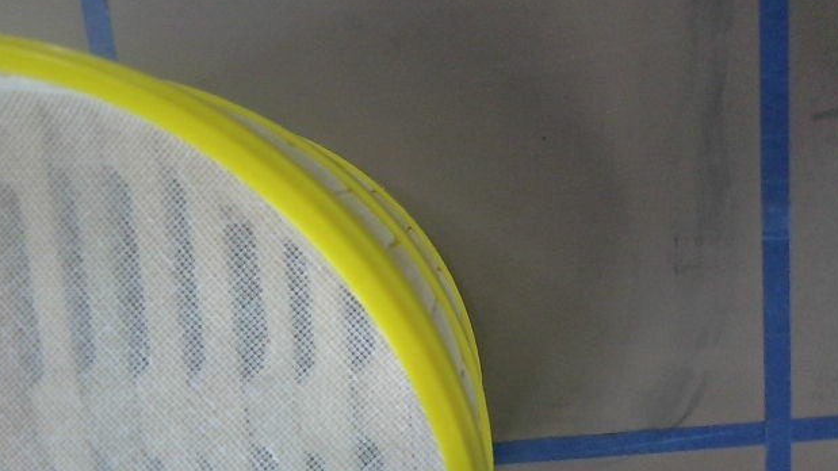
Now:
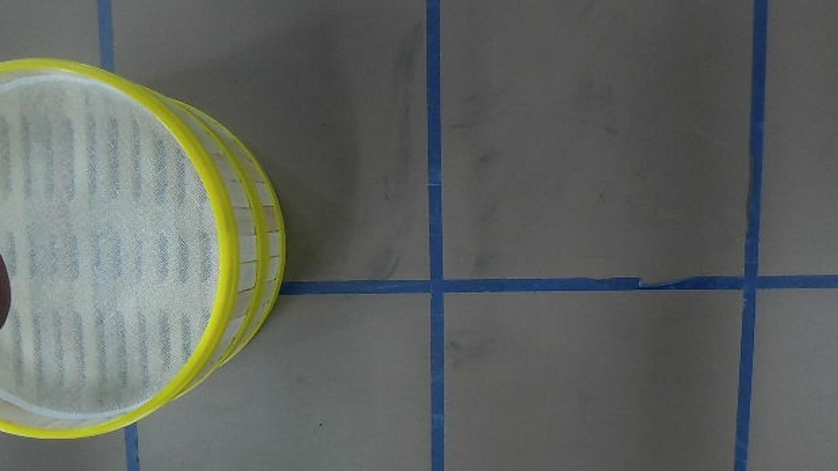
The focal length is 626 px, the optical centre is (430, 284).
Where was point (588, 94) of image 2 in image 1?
out of view
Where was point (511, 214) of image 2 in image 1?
out of view
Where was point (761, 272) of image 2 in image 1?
out of view
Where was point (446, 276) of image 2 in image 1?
[796, 413]
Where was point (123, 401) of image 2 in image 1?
out of view
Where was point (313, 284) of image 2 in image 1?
[536, 445]
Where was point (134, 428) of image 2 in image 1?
out of view
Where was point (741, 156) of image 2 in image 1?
out of view
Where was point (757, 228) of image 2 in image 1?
out of view
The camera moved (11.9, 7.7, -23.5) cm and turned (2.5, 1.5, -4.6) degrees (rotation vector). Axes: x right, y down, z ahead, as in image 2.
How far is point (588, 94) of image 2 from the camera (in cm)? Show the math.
Match in image 1: out of view, so can't triangulate
Depth by eye ≈ 45.9 cm
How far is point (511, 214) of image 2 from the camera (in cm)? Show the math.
Match in image 1: out of view, so can't triangulate
Depth by eye ≈ 47.0 cm
